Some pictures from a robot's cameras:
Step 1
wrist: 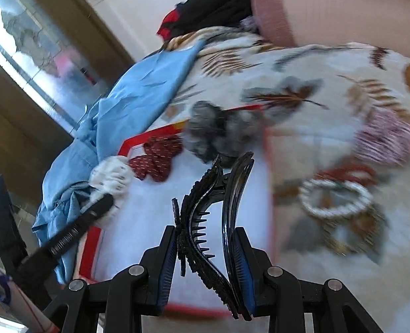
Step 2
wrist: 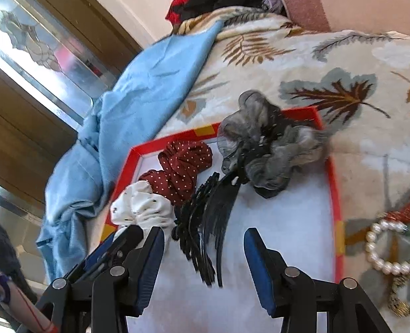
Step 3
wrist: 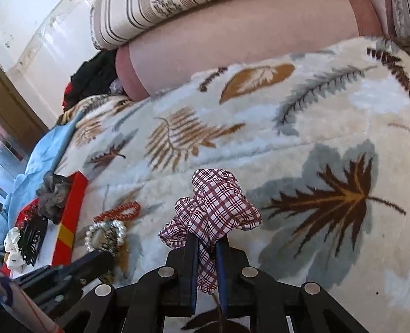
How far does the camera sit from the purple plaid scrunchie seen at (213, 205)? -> around 12.2 centimeters
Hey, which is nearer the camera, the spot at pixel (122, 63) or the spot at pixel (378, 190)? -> the spot at pixel (378, 190)
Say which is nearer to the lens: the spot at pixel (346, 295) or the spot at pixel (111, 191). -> the spot at pixel (346, 295)
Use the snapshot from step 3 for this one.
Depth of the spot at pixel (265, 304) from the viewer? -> around 5.7 centimeters
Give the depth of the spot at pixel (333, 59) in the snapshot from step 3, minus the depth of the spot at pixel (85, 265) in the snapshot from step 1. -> 5.6 centimeters
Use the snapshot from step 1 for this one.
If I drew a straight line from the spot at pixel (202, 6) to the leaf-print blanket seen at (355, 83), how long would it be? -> around 60.2 centimeters
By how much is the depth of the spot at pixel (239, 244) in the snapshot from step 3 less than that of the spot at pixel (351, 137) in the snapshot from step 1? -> 5.2 centimeters
